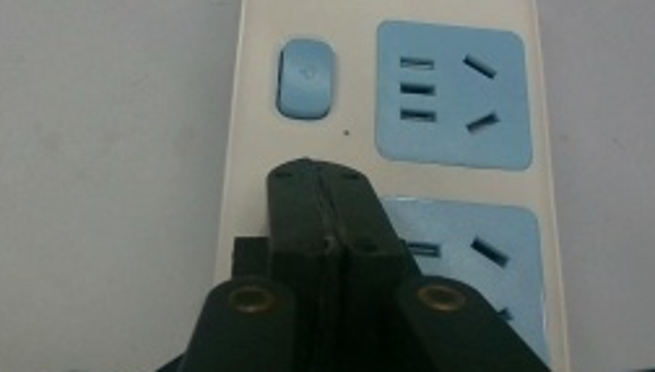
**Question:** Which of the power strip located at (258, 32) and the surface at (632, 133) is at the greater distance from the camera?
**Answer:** the surface at (632, 133)

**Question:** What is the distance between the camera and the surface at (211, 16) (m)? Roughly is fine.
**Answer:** approx. 0.16 meters

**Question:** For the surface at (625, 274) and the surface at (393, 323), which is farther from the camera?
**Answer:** the surface at (625, 274)

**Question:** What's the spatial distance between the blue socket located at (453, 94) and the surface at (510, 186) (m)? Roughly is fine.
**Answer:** approx. 0.02 meters

